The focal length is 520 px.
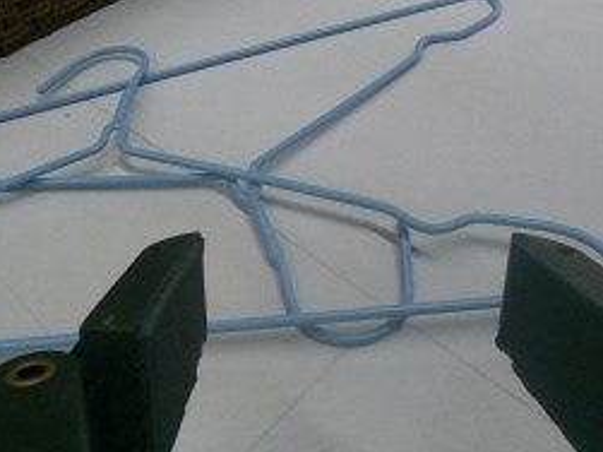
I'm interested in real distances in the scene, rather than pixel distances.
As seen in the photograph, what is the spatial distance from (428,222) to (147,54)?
0.206 meters

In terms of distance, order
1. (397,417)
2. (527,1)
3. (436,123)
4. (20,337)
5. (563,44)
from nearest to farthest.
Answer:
(397,417)
(20,337)
(436,123)
(563,44)
(527,1)

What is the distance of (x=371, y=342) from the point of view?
0.605 feet

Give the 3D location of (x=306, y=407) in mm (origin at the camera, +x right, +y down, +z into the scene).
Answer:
(2, 60, 170)

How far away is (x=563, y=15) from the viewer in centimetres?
32.3

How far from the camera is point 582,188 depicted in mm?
227

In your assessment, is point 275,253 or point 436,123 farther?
point 436,123

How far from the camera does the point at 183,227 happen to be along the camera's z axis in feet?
0.741

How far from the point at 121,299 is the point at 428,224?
0.158 m

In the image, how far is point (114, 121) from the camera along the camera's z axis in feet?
0.889

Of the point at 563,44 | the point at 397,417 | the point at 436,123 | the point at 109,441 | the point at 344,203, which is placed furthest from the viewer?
the point at 563,44

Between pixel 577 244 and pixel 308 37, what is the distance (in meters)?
0.195

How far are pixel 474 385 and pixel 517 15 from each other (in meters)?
0.252

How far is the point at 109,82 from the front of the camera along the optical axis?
11.86 inches

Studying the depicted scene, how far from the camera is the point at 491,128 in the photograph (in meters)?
0.257

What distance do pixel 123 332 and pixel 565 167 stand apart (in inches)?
8.87

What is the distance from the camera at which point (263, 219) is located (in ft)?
0.729

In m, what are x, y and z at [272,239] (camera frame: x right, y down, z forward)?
(-0.012, 0.006, 0.215)

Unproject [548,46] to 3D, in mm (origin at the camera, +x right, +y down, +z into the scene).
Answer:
(143, -103, 302)

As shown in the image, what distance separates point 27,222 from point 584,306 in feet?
0.745

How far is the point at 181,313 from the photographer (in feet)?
0.276

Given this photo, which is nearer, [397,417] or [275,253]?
[397,417]

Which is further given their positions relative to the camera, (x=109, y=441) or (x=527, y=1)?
(x=527, y=1)
